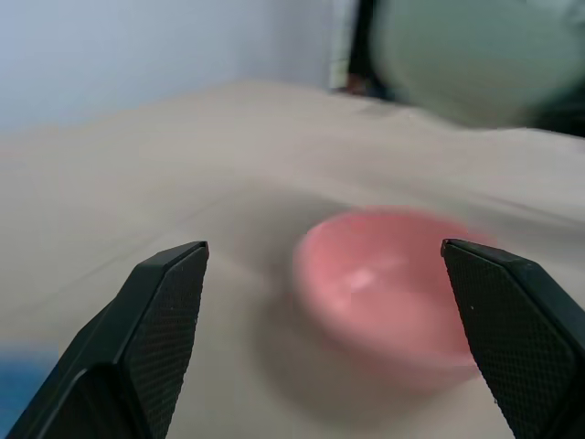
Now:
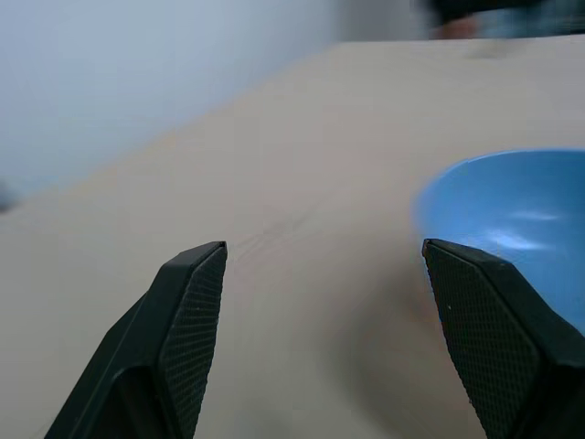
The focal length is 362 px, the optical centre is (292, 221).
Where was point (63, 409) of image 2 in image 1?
on the gripper
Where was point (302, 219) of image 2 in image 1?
[199, 233]
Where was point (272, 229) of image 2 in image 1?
[167, 239]
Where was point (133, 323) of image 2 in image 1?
on the gripper
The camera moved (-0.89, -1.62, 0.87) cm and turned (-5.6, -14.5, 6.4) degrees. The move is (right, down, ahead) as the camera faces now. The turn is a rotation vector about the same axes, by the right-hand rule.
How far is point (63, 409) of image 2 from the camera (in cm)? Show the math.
Same point in image 1: it moves with the camera, so can't triangulate
Depth by eye ≈ 5.4 cm
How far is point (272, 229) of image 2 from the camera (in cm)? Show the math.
Same point in image 1: (167, 239)
Lens distortion: small
Without the rotation = (167, 239) rotated by (5.6, 14.5, -6.4) degrees = (264, 212)
Parallax in y = 212 - 229 = -17 px
Pixels from centre = 212 - 221 = -9 px
Depth = (focal length · move down - pixels from centre · move ahead) / parallax = (362 · (-1.62) - (-9) · 0.87) / (-17) = (-586.44 - (-7.83)) / (-17) = -578.61 / (-17) = 34.0 cm
